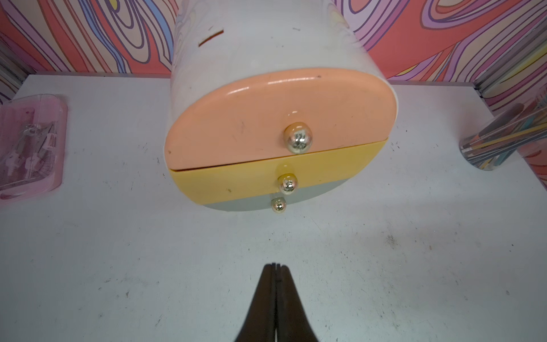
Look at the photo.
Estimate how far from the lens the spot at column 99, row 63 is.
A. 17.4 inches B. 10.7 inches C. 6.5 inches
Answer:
A.
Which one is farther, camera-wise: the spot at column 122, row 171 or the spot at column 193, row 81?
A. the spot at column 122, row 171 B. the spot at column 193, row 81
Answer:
A.
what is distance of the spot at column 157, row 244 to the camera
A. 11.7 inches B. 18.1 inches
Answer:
A.
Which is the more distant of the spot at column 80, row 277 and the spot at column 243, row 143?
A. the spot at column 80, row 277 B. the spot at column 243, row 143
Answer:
A.
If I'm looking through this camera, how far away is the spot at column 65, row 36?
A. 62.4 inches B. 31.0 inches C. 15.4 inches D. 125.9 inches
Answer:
C.
